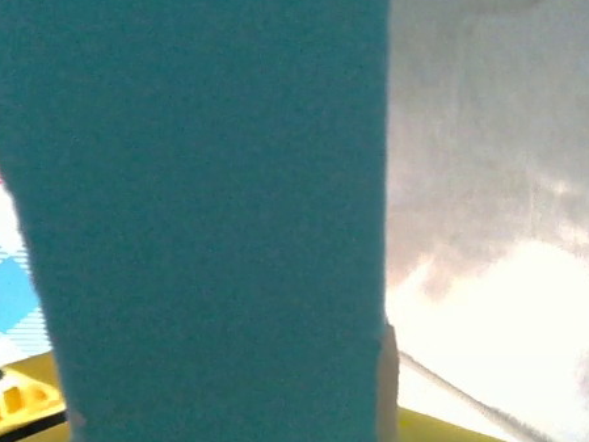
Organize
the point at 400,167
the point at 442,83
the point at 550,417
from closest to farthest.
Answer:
the point at 442,83 → the point at 400,167 → the point at 550,417

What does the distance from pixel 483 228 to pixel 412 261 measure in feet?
0.238

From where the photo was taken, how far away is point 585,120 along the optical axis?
0.124 meters

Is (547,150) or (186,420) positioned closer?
(186,420)

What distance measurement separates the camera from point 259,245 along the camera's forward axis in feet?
0.163

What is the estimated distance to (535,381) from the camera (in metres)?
0.242

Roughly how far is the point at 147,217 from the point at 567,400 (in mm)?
239

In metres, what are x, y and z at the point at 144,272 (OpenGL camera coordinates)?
(-0.014, -0.005, -0.048)

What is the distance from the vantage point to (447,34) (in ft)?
0.455

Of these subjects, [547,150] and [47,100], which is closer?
[47,100]

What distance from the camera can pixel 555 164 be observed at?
0.141m

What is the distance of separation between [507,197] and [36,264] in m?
0.151

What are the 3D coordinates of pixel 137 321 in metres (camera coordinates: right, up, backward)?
(-0.015, -0.010, -0.049)

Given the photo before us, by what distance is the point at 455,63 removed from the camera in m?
0.144

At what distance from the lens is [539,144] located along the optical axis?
141 mm

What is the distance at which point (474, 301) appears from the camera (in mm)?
235

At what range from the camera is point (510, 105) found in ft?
0.456

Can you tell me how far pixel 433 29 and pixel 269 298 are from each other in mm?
114

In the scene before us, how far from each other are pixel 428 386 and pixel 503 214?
0.250 m

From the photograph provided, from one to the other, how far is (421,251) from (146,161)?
212 millimetres

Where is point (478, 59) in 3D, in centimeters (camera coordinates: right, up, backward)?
(4.7, 4.2, -13.6)

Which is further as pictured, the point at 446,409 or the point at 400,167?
the point at 446,409

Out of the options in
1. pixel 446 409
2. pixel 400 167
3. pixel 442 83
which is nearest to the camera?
pixel 442 83
